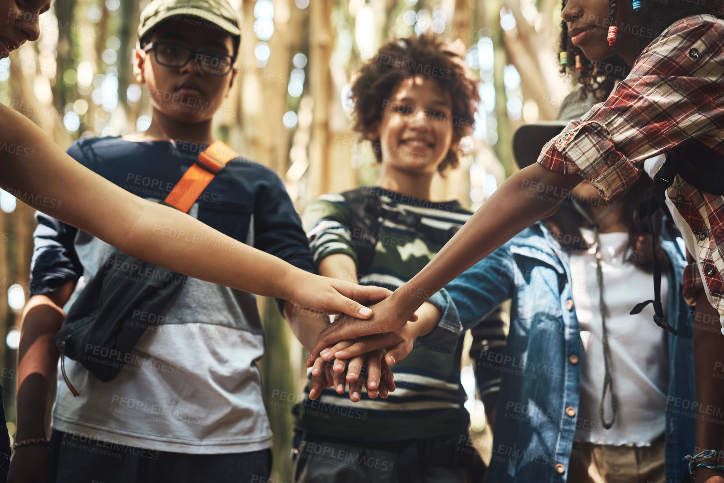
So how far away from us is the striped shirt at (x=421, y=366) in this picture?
52.8 in.

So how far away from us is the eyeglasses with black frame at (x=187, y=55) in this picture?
51.8 in.

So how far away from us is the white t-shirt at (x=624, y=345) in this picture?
51.0 in.

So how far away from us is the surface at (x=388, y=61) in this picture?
63.3 in.

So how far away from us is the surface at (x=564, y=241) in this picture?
54.1 in.

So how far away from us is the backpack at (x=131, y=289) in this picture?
48.3 in.

